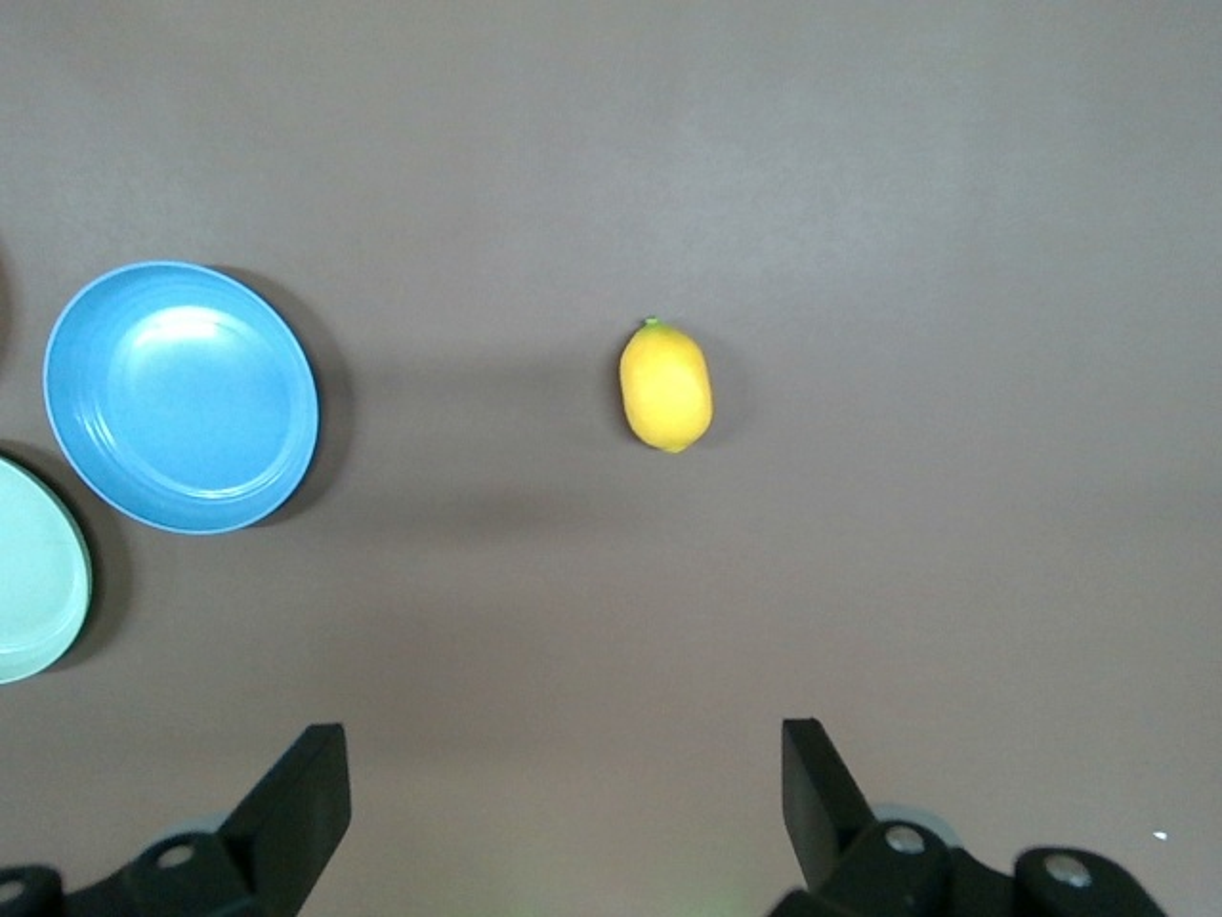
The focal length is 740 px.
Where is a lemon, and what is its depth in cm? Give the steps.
Location: (663, 371)
Edges: (654, 317), (676, 451)
Span in pixels = √((676 − 654)² + (451 − 317)²) = 136 px
Real span ≈ 9.3 cm
Distance = focal length × real span ÷ span in pixels = 740 × 9.3 ÷ 136 = 50.6 cm
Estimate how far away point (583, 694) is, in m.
0.599
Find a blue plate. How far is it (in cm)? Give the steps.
Location: (180, 392)
Edges: (117, 269), (245, 525)
Span in pixels = √((245 − 117)² + (525 − 269)²) = 286 px
Real span ≈ 19.8 cm
Distance = focal length × real span ÷ span in pixels = 740 × 19.8 ÷ 286 = 51.2 cm
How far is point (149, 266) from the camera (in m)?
0.505
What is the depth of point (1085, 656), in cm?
57.9
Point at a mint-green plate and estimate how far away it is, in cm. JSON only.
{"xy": [44, 554], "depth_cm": 57.2}
